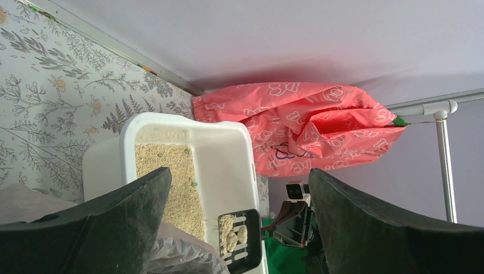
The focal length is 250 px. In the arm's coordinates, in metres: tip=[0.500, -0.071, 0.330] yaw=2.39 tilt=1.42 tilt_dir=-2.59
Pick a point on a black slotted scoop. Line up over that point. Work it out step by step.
Black slotted scoop: at (242, 260)
Going straight down, the gripper lands at: (12, 202)
Offset right in the picture ≈ 0.288 m
Offset up in the picture ≈ -0.072 m
Picture right, in the arm's axes = (cos(yaw), sin(yaw)) = (cos(2.39), sin(2.39)) = (-0.731, 0.683)
Picture up, in the arm's axes = (-sin(yaw), cos(yaw)) = (-0.683, -0.731)
Move = offset right * picture right + offset up * picture up = 0.288 * (-0.731, 0.683) + (-0.072) * (-0.683, -0.731) = (-0.161, 0.249) m
Target = tip + move = (0.500, -0.071) + (-0.161, 0.249) = (0.339, 0.178) m
Distance to move = sqrt((-0.161)^2 + 0.249^2) = 0.297 m
Lined up before moving (within 0.02 m)? 0.297 >= 0.02, so no
